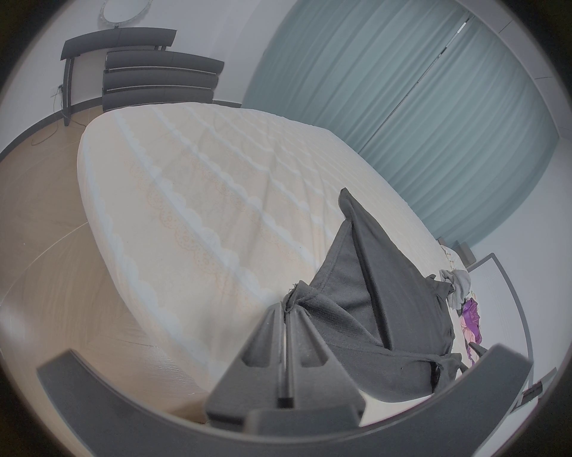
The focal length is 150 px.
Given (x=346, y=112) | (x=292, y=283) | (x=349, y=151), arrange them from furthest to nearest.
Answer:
1. (x=346, y=112)
2. (x=349, y=151)
3. (x=292, y=283)

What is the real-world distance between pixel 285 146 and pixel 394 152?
1.410 meters

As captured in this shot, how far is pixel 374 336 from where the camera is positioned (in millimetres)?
150

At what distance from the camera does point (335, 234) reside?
245 millimetres

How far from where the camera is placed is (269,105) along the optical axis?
1588 millimetres

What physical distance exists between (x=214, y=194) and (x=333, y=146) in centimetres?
75.9

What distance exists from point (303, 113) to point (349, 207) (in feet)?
5.507

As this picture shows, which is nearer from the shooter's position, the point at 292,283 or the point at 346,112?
the point at 292,283

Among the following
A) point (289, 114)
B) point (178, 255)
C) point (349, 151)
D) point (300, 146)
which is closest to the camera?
point (178, 255)

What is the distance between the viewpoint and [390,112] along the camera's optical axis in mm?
1033

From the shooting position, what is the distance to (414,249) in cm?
45.6

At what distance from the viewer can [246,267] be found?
144 mm

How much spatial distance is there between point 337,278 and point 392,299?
0.128 metres

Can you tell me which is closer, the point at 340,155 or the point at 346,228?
the point at 346,228

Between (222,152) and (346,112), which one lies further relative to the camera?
(346,112)

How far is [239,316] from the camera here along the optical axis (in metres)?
0.115

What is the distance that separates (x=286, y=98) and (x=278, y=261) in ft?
6.538

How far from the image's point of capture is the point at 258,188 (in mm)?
218

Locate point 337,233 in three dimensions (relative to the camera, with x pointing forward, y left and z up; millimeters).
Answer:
(249, -86, -8)

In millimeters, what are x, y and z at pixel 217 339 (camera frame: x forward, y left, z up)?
(98, 53, -86)

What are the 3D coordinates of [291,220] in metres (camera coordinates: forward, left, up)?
(0.212, -0.008, 0.010)

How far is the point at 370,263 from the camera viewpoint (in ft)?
0.735

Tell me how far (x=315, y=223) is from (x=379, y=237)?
0.172m
